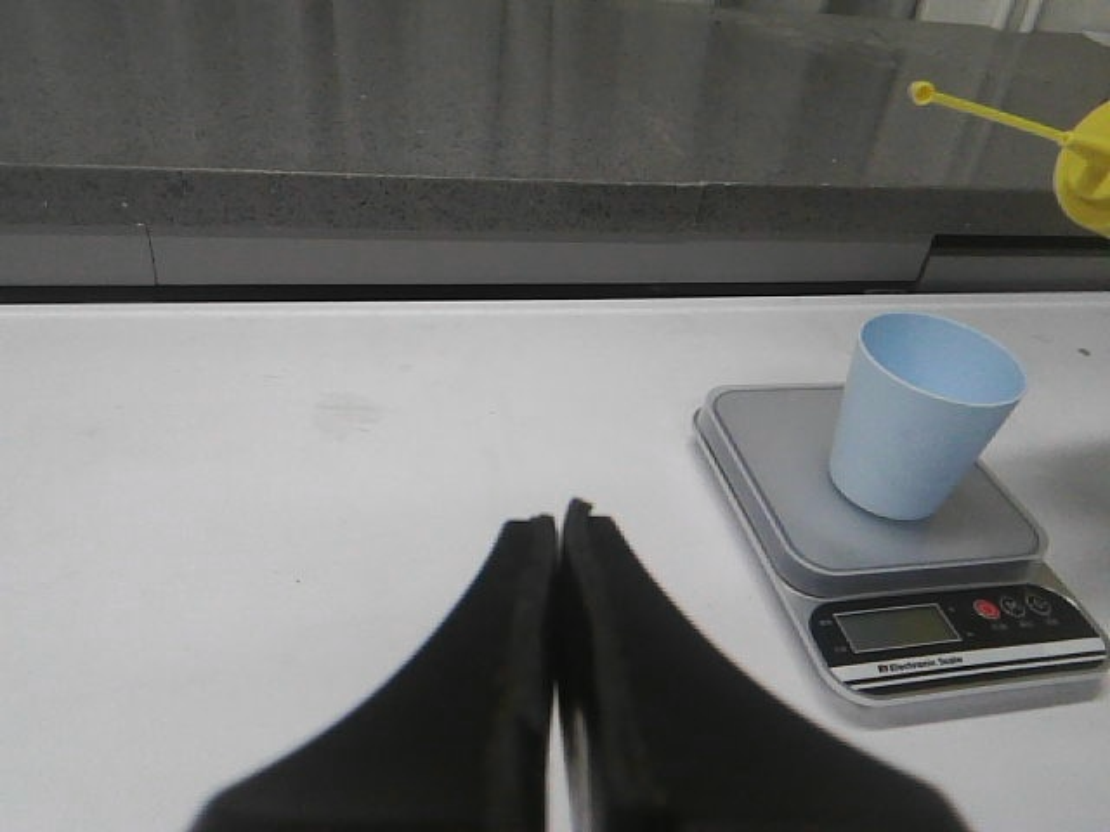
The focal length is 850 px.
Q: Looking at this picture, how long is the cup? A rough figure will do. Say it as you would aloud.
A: ten centimetres
